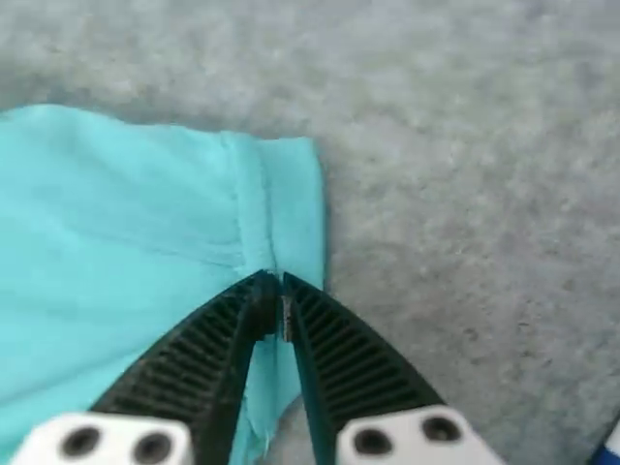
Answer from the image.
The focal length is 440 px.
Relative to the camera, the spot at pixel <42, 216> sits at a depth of 11.5 centimetres.
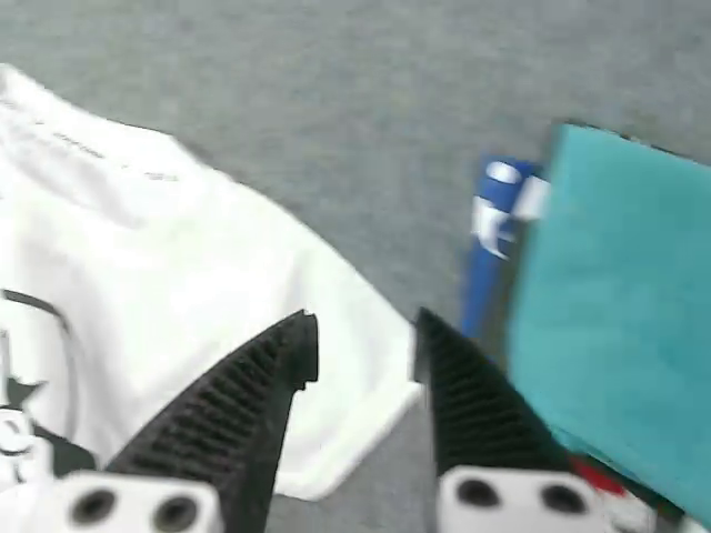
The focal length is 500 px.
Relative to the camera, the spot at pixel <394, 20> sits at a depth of 28.4 centimetres.
